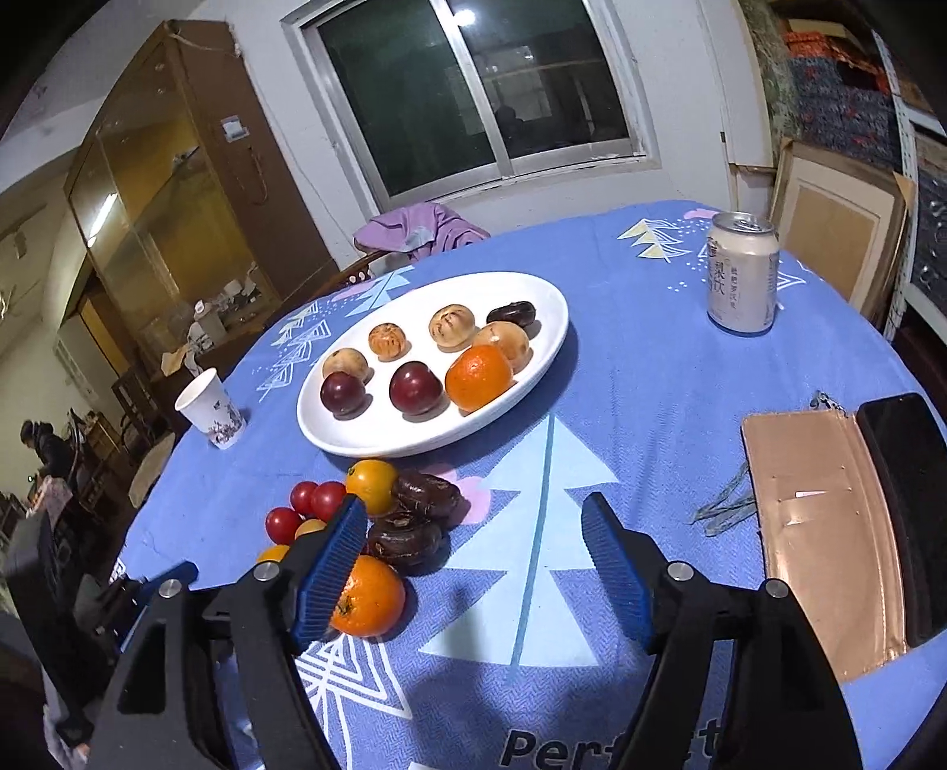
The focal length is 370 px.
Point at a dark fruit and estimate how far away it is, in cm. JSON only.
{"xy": [415, 388], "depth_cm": 25.8}
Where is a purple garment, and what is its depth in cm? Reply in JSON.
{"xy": [422, 231], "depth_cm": 102.3}
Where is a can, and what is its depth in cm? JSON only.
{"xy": [741, 241], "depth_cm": 19.2}
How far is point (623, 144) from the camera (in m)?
1.04
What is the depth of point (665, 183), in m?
1.02
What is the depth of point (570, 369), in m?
0.28
